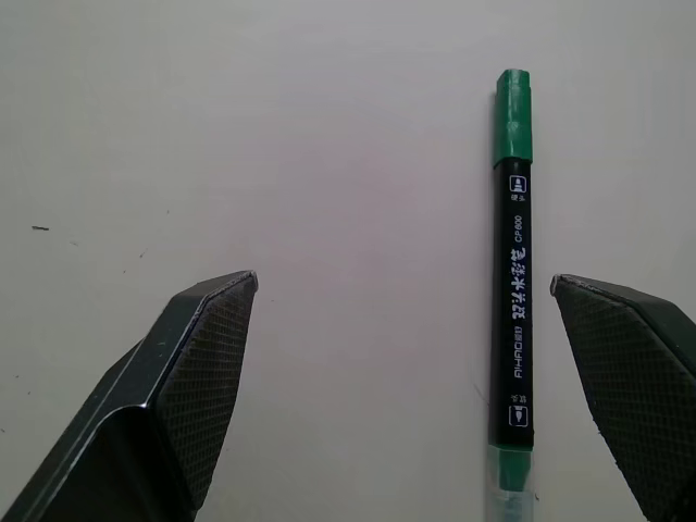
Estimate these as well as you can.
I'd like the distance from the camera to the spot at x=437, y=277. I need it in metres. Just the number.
0.145

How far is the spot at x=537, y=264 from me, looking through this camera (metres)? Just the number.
0.147

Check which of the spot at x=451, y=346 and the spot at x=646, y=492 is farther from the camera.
spot at x=451, y=346

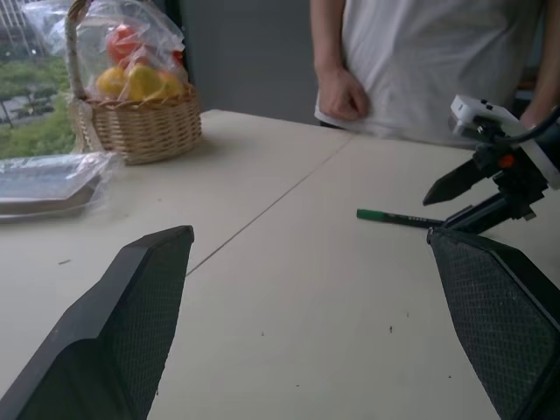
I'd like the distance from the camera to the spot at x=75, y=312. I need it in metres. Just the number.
0.062

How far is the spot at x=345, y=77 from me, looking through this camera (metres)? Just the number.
0.699

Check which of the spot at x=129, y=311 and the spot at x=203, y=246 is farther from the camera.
spot at x=203, y=246

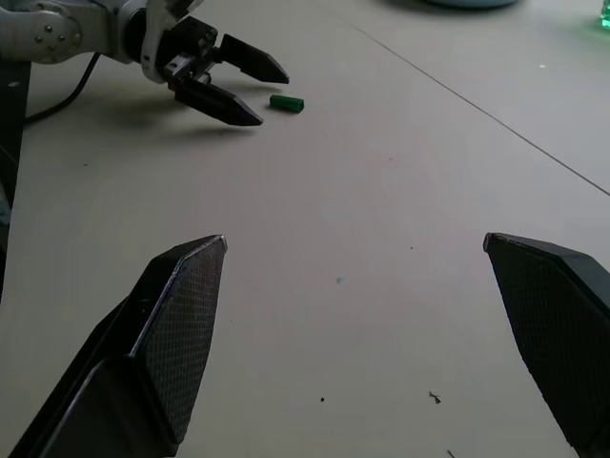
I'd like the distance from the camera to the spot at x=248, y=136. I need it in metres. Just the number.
0.318

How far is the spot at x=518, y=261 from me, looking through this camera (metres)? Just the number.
0.086

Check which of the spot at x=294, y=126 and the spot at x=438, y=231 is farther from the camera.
spot at x=294, y=126

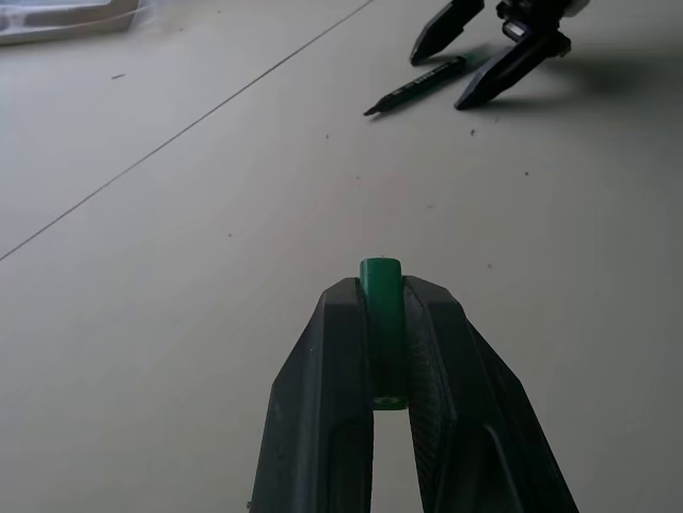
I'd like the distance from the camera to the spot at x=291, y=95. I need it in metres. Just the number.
0.317

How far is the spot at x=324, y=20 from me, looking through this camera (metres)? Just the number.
0.391

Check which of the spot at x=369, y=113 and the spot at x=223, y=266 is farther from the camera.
spot at x=369, y=113

